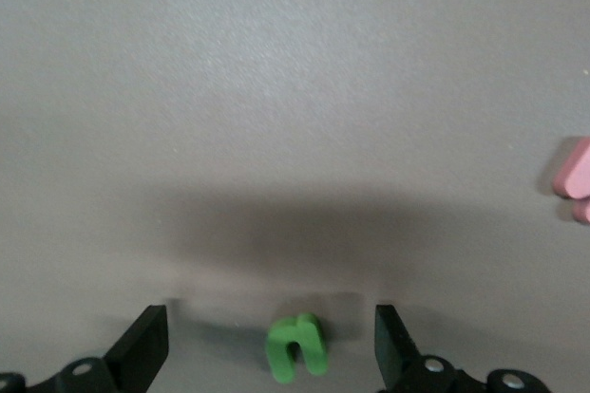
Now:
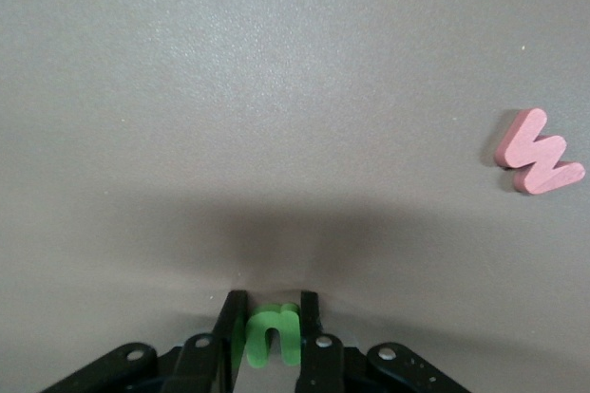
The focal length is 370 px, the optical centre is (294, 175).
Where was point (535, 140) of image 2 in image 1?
out of view
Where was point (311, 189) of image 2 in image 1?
[358, 216]
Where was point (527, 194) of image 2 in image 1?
[589, 225]
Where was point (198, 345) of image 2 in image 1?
on the gripper
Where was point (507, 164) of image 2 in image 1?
[567, 194]
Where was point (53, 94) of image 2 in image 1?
[106, 120]
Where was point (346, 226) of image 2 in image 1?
[393, 254]
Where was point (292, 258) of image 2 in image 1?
[337, 286]
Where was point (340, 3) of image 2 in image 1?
[391, 28]
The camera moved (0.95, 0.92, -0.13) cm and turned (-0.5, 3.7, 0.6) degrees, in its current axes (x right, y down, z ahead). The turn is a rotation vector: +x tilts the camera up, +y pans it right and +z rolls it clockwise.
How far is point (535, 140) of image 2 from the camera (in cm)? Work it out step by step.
Same point in image 1: out of view, so can't triangulate
Depth by eye: about 14.9 cm
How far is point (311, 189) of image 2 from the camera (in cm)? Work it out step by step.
Same point in image 1: (358, 216)
Lens distortion: small
Without the rotation = (358, 216) rotated by (0.5, -3.7, -0.6) degrees = (334, 212)
Parallax in x = 334 - 311 = 23 px
Pixels from centre = 334 - 294 = 40 px
Depth = (focal length * move right - pixels from centre * move ahead) / parallax = (370 * 0.95 - 40 * (-0.13)) / 23 = (351.5 - (-5.2)) / 23 = 356.7 / 23 = 15.5 cm
